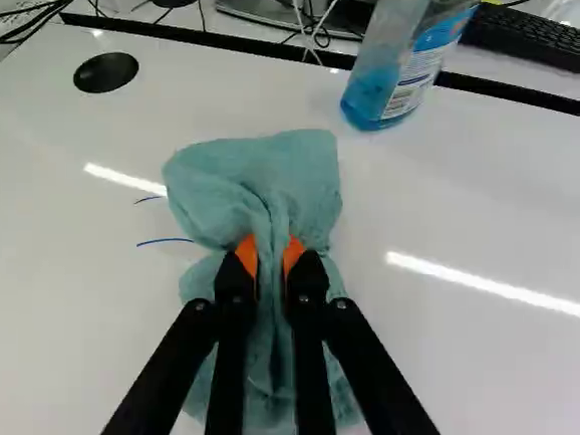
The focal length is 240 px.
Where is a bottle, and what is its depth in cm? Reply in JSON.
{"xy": [394, 79], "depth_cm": 22.6}
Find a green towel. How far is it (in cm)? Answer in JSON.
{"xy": [265, 174], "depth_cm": 17.6}
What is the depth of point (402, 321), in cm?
19.4
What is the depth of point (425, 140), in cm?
28.3
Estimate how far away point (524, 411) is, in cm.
16.4
